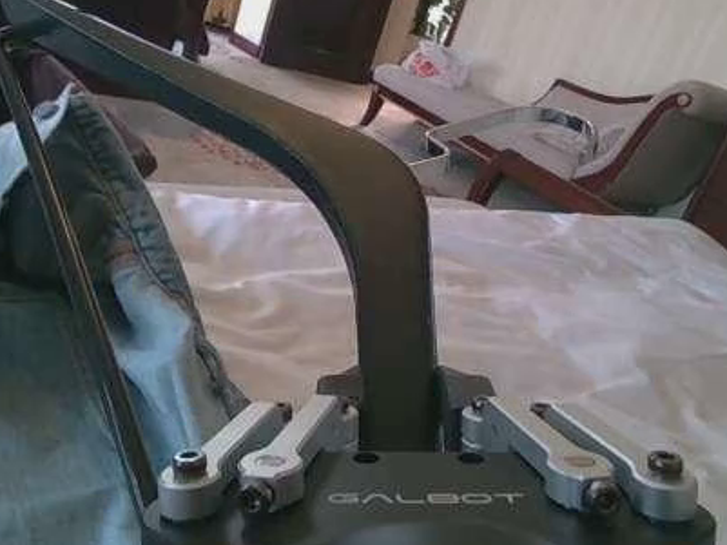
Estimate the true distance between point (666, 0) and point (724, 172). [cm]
112.4 centimeters

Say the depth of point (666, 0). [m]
3.413 meters

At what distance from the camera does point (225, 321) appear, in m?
0.655 meters

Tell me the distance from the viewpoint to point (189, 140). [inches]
115.9 inches

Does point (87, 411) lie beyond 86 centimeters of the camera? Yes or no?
no

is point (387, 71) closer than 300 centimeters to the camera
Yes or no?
no

